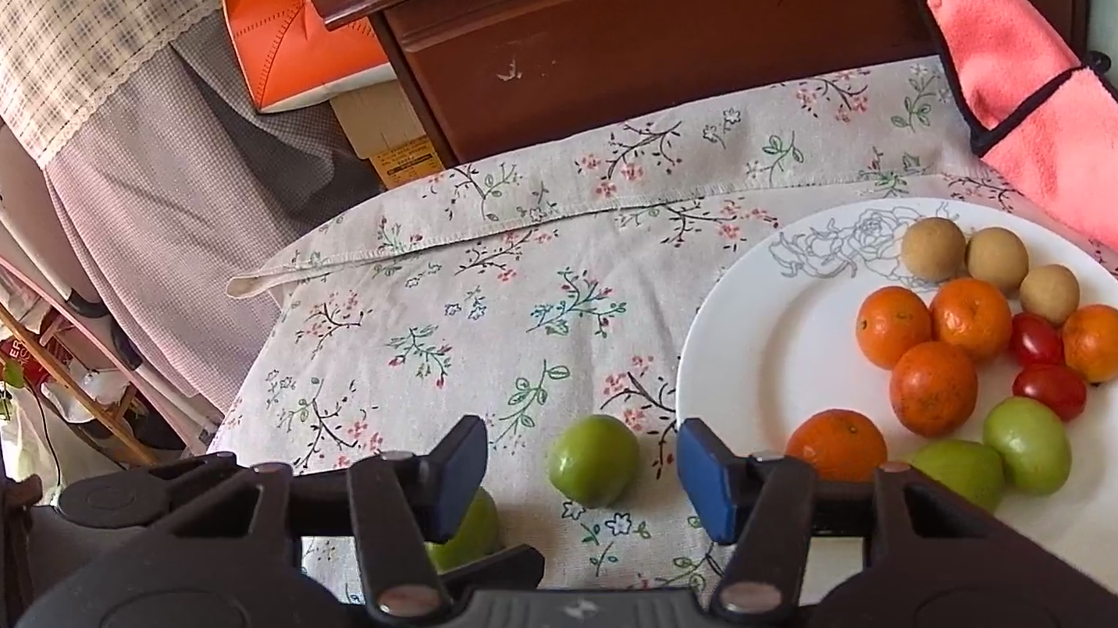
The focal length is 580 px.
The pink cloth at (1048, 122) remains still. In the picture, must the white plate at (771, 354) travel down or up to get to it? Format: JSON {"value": "up"}
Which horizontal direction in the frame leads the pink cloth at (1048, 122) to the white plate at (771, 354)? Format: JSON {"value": "left"}
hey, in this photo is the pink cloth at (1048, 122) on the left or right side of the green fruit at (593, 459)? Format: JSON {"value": "right"}
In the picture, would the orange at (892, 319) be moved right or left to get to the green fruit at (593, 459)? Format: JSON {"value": "left"}
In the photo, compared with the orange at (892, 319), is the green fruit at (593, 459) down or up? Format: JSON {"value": "down"}
